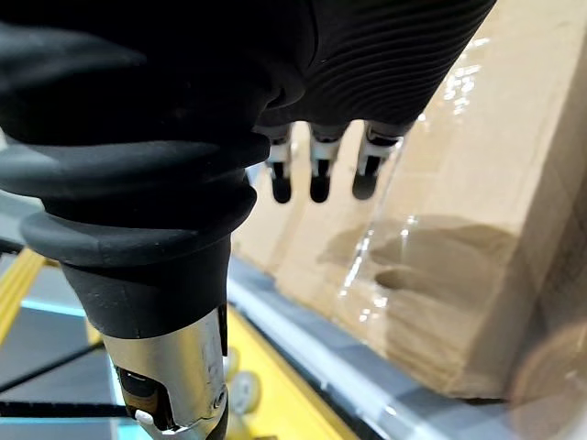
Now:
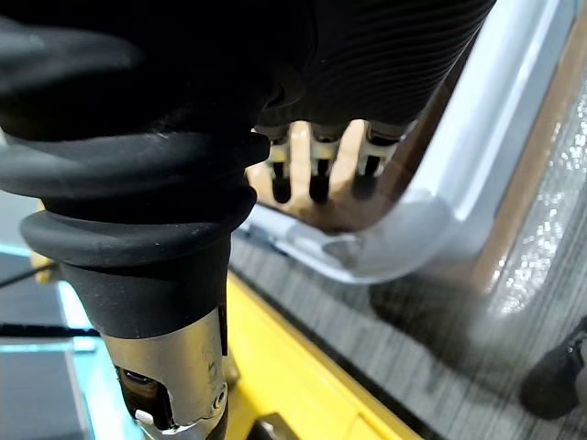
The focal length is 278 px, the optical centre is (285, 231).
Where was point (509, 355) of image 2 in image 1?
out of view
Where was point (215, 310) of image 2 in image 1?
on the gripper
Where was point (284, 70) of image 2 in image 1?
on the gripper
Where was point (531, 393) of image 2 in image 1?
out of view
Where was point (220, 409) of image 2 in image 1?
on the gripper
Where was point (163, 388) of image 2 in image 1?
on the gripper
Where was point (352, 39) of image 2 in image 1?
on the gripper
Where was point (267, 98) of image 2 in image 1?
on the gripper
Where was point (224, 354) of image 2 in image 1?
on the gripper
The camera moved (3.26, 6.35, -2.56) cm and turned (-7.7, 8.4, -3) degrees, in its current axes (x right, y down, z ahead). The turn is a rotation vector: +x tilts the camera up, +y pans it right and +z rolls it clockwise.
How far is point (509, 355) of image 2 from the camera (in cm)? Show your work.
Match in image 1: out of view, so can't triangulate
Depth ~ 46.9 cm
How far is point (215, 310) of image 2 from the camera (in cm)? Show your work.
Match in image 1: it moves with the camera, so can't triangulate
Depth ~ 8.2 cm
